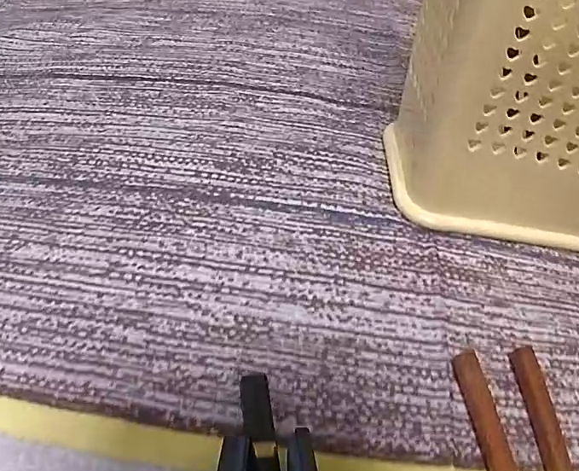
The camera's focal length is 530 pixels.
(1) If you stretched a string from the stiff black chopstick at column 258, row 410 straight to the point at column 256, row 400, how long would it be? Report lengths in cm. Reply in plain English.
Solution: About 0.3 centimetres apart.
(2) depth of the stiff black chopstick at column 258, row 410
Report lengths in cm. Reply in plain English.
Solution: Depth: 12.9 centimetres.
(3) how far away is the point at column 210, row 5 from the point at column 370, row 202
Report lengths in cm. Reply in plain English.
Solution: 18.8 centimetres
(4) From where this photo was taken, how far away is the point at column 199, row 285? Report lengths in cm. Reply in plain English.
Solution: Somewhere near 15.7 centimetres.
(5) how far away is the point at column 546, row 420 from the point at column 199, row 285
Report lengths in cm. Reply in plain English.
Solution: Estimated: 11.3 centimetres.
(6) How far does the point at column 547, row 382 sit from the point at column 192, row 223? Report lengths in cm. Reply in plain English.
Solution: I'd say 12.8 centimetres.
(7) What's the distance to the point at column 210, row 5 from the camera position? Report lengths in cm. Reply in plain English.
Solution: I'd say 30.0 centimetres.
